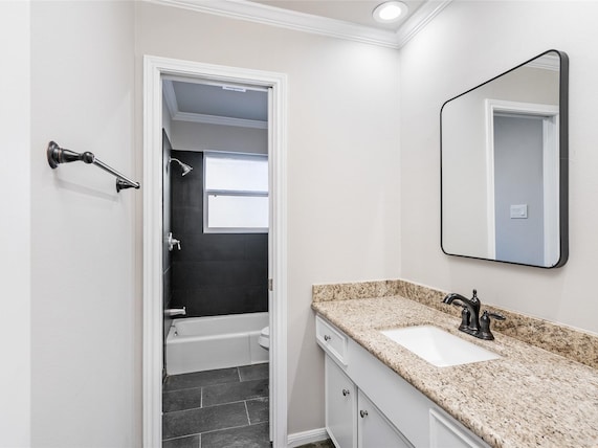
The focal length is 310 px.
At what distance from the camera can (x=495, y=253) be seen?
1.33 m

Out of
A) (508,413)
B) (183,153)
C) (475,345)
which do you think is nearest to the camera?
(508,413)

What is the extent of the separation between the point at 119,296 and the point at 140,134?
81cm

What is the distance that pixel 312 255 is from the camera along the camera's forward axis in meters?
1.87

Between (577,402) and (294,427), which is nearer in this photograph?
(577,402)

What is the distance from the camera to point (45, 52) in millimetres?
726

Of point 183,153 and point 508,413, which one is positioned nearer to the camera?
point 508,413

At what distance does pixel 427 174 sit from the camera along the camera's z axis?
178 centimetres

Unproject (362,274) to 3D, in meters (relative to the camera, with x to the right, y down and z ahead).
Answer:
(0.40, 0.32, 1.95)

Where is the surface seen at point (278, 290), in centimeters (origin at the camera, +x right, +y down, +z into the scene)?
(-12, 38, 180)

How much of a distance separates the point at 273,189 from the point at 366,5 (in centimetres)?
113

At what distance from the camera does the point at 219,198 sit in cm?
361

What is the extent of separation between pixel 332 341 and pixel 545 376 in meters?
0.93

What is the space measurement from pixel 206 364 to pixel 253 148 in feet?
7.83

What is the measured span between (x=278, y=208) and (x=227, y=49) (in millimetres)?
918

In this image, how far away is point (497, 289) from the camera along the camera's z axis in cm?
133

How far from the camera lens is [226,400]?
7.77 feet

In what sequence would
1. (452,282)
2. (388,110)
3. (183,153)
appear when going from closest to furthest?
(452,282), (388,110), (183,153)

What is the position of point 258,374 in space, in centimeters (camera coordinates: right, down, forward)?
(-36, 134, 281)

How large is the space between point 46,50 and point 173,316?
116 inches

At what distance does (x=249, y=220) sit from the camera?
12.1ft

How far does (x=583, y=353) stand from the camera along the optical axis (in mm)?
987

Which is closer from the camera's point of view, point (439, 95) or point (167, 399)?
point (439, 95)
